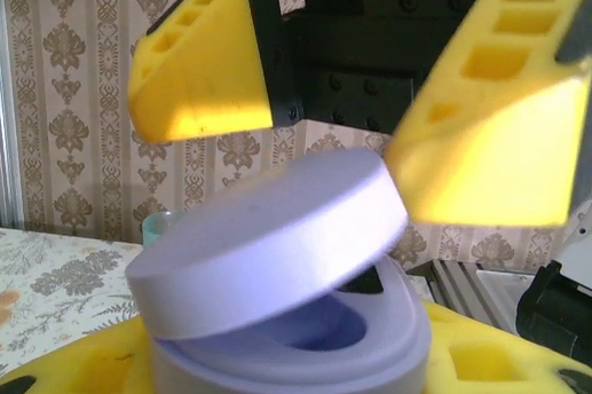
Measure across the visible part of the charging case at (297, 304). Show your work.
True size ~ 4.1 cm
Edges: (150, 334), (409, 283)
Apparent size = sqrt((409 - 150)**2 + (334 - 283)**2) = 264 px
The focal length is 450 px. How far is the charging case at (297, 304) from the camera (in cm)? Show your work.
Depth = focal length * true size / apparent size = 450 * 4.1 / 264 = 7.0 cm
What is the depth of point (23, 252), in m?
0.652
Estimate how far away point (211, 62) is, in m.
0.148
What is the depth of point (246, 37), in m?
0.159
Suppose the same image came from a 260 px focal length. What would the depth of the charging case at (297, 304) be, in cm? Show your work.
Depth = focal length * true size / apparent size = 260 * 4.1 / 264 = 4.0 cm
